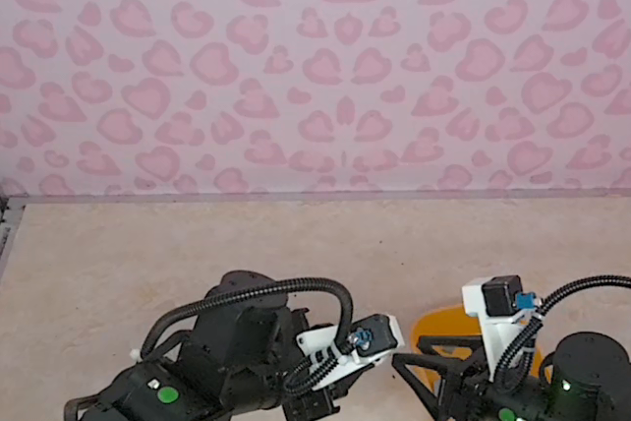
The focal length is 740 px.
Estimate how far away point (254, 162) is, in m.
1.22
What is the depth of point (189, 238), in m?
1.19
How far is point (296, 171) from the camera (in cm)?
123.6
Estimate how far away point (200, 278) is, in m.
1.13
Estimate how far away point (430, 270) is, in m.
1.14
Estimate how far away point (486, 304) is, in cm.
66.2
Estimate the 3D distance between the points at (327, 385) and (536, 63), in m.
0.66
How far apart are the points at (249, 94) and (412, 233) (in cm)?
33.8
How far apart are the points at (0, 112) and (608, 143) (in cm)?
96.6
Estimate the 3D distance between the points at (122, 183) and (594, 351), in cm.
87.6
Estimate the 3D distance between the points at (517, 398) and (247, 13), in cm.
64.9
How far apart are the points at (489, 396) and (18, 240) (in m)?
0.84
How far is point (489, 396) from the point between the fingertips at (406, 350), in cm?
10.9
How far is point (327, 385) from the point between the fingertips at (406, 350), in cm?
12.4
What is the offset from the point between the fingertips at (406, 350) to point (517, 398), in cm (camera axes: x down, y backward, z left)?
3.2, 9.2, -8.7
